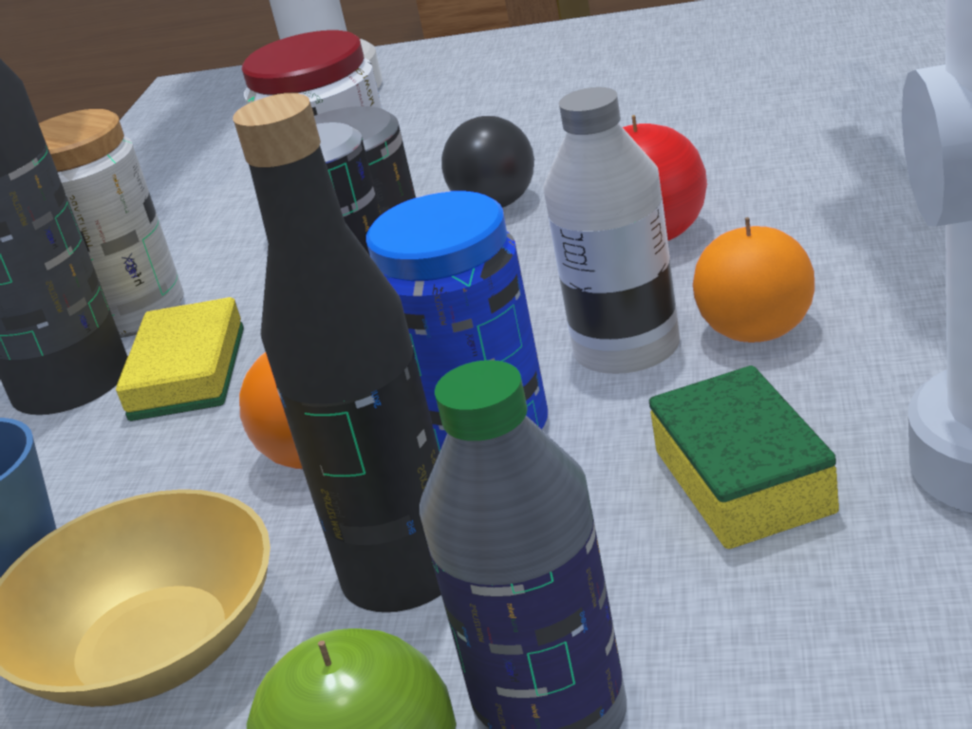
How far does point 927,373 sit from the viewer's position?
0.693 metres

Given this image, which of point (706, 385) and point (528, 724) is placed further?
point (706, 385)

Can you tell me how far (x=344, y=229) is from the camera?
54.4 cm

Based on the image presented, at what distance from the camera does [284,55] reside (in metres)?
0.912

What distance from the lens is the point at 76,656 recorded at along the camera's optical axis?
62.4cm

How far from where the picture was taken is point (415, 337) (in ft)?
2.153

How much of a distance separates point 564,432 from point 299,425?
0.597 ft

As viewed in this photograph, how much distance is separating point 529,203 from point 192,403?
0.938ft

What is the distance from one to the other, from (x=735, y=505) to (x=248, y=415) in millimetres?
253

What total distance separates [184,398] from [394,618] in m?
0.241

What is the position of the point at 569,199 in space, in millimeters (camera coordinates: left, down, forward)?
(-42, -84, 698)

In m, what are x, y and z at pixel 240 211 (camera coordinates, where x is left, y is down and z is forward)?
(0.185, -0.115, 1.029)

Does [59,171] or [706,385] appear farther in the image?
[59,171]

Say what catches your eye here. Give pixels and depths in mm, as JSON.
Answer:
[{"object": "bowl", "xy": [132, 597], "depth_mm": 653}]

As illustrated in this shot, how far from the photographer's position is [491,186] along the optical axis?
2.993ft

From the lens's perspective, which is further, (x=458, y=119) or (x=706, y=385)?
(x=458, y=119)

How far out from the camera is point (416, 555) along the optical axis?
60.2 cm

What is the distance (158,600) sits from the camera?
648mm
